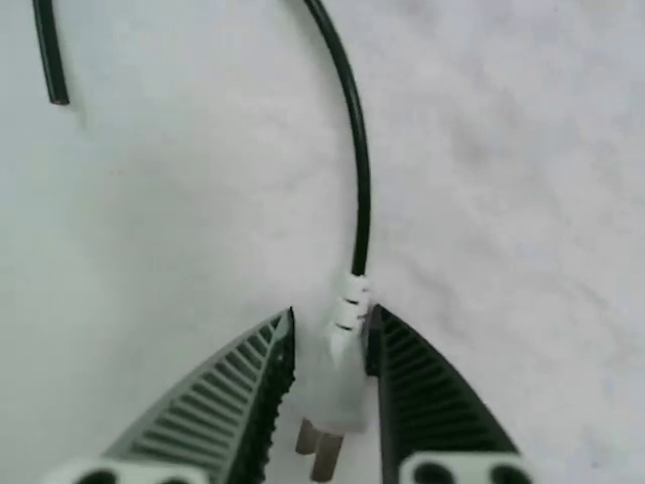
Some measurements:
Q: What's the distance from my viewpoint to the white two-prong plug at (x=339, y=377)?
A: Approximately 12.3 centimeters.
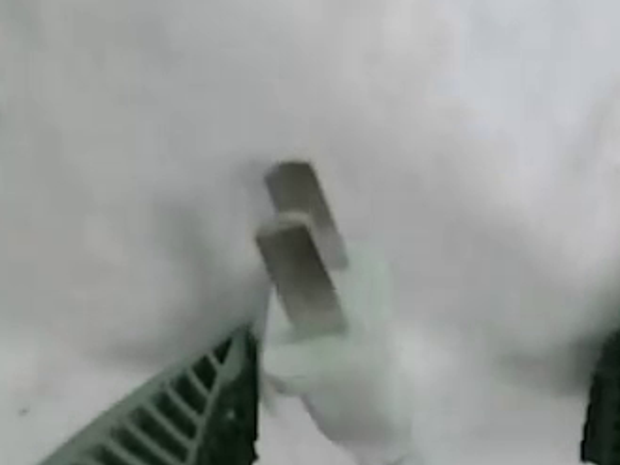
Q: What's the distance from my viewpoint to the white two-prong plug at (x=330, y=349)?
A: Approximately 10.7 centimeters.
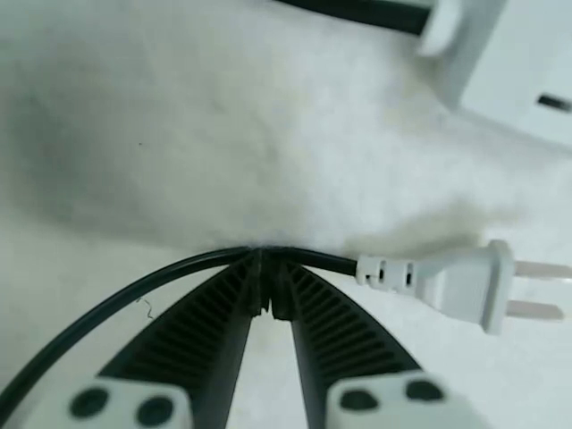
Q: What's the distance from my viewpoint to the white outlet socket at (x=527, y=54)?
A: Approximately 9.7 centimeters.
